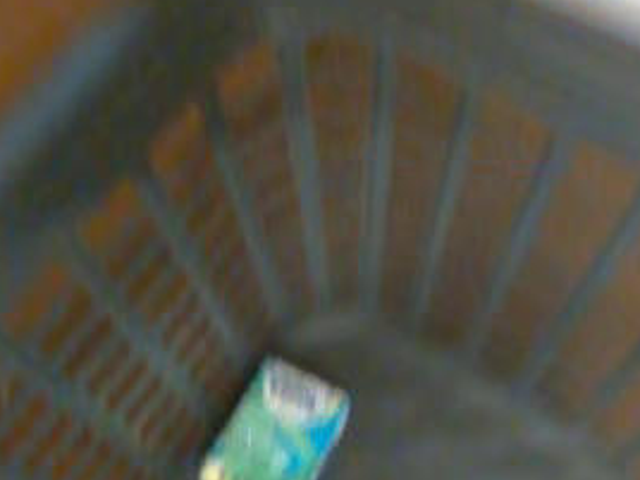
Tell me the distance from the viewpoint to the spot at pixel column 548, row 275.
Close to 324mm.
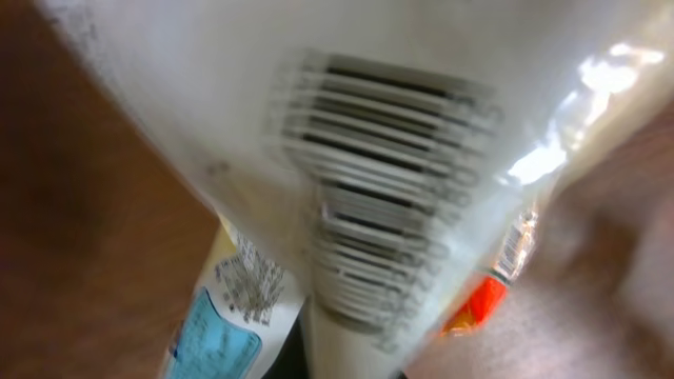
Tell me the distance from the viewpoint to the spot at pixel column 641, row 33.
Close to 339mm.
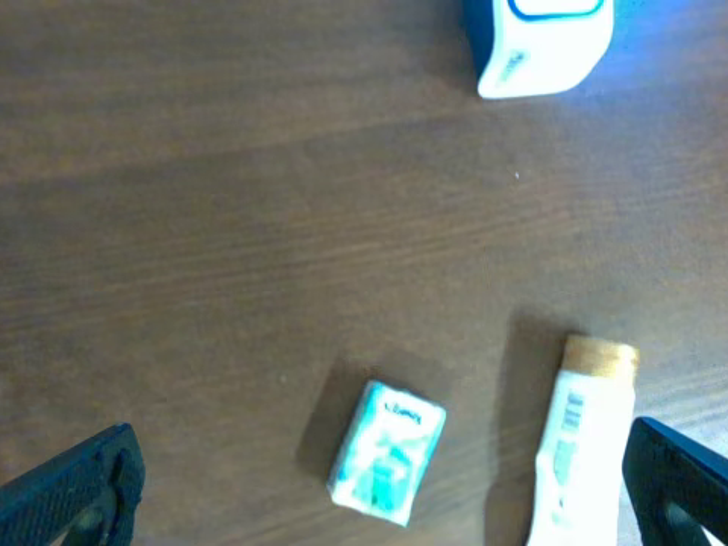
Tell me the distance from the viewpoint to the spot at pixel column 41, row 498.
Close to 73mm.
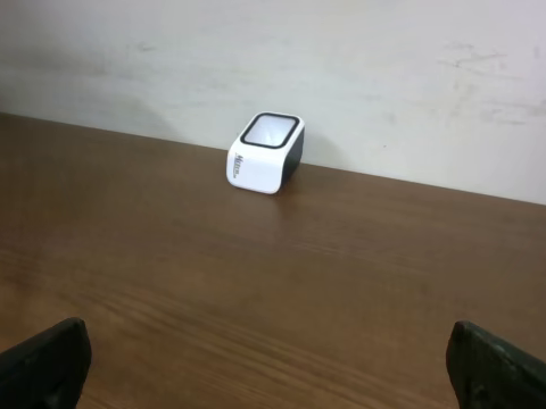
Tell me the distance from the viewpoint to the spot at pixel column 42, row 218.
Close to 475mm.
